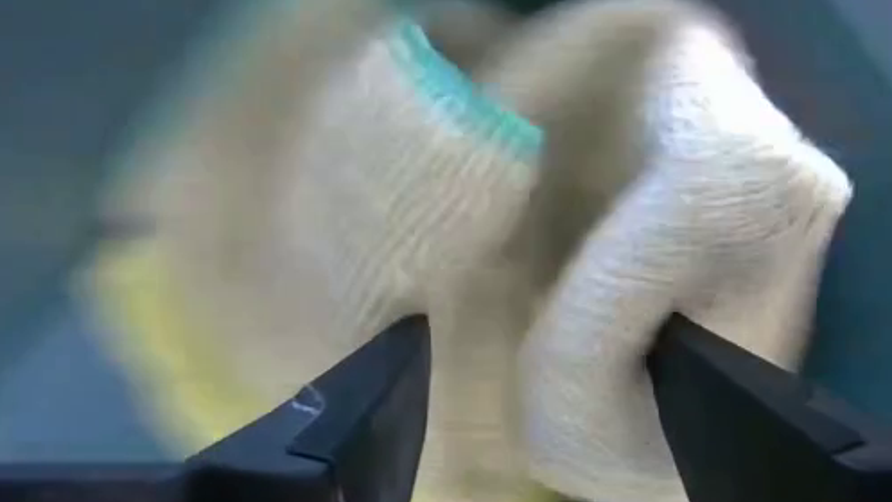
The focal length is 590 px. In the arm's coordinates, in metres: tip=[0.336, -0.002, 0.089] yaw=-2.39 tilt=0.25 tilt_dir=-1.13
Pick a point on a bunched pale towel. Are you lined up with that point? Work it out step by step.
Bunched pale towel: at (645, 248)
Spot straight below the gripper: (556, 347)
Error right in the image: about 0.014 m
Error up in the image: about 0.019 m
Image right, in the arm's axes = (cos(yaw), sin(yaw)) = (cos(-2.39), sin(-2.39)) = (-0.731, -0.683)
Image up, in the arm's axes = (-sin(yaw), cos(yaw)) = (0.683, -0.731)
Move = error right * image right + error up * image up = 0.014 * (-0.731, -0.683) + 0.019 * (0.683, -0.731) = (0.003, -0.023) m
New position = tip + move = (0.336, -0.002) + (0.003, -0.023) = (0.339, -0.025) m
Distance to move = sqrt(0.003^2 + (-0.023)^2) = 0.023 m
Lined up (within 0.02 m)? 0.023 >= 0.02, so no
